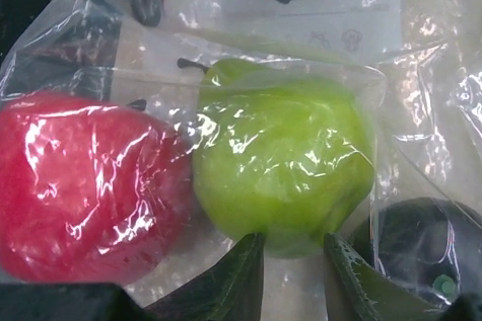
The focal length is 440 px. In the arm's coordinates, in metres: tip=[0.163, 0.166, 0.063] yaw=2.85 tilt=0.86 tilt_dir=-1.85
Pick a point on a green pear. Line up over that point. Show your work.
Green pear: pixel (284, 171)
Spot straight below the gripper: (293, 238)
Error right in the picture: about -0.003 m
Error up in the picture: about 0.023 m
Picture right, in the arm's axes = (cos(yaw), sin(yaw)) = (cos(2.85), sin(2.85)) = (-0.958, 0.287)
Picture up, in the arm's axes = (-sin(yaw), cos(yaw)) = (-0.287, -0.958)
Move = error right * picture right + error up * picture up = -0.003 * (-0.958, 0.287) + 0.023 * (-0.287, -0.958) = (-0.004, -0.023) m
New position = tip + move = (0.163, 0.166) + (-0.004, -0.023) = (0.159, 0.143) m
Length of the move = sqrt((-0.004)^2 + (-0.023)^2) = 0.023 m
Already lined up (within 0.02 m)? 0.023 >= 0.02, so no
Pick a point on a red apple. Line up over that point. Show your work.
Red apple: pixel (84, 202)
Spot straight below the gripper: (293, 238)
Error right in the picture: about -0.067 m
Error up in the picture: about 0.013 m
Picture right, in the arm's axes = (cos(yaw), sin(yaw)) = (cos(2.85), sin(2.85)) = (-0.958, 0.287)
Picture up, in the arm's axes = (-sin(yaw), cos(yaw)) = (-0.287, -0.958)
Move = error right * picture right + error up * picture up = -0.067 * (-0.958, 0.287) + 0.013 * (-0.287, -0.958) = (0.060, -0.032) m
New position = tip + move = (0.163, 0.166) + (0.060, -0.032) = (0.223, 0.134) m
Length of the move = sqrt(0.060^2 + (-0.032)^2) = 0.068 m
Already lined up (within 0.02 m)? 0.068 >= 0.02, so no
